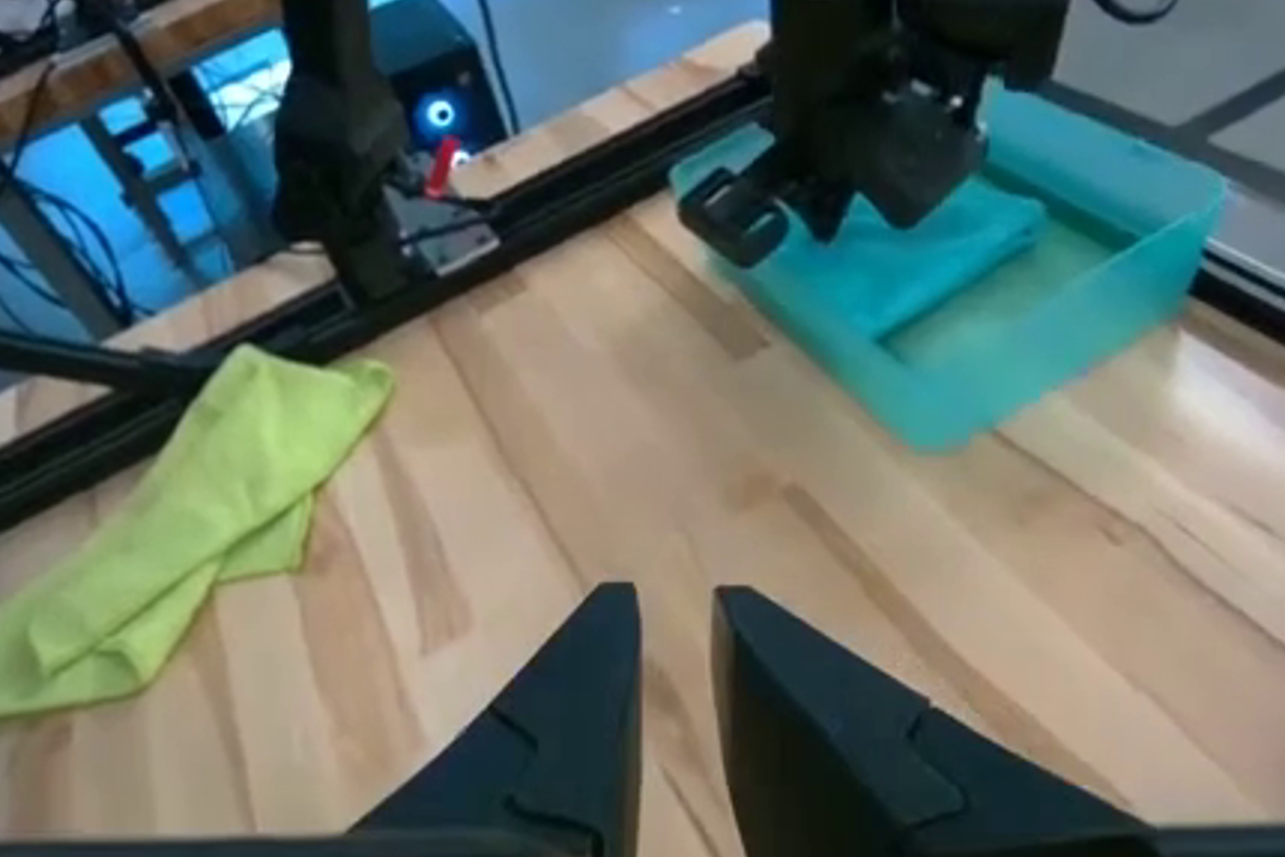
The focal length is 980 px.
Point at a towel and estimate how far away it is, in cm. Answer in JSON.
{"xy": [76, 643], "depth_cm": 54.0}
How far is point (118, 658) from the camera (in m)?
0.533
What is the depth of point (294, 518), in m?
0.574
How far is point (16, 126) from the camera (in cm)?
143.4
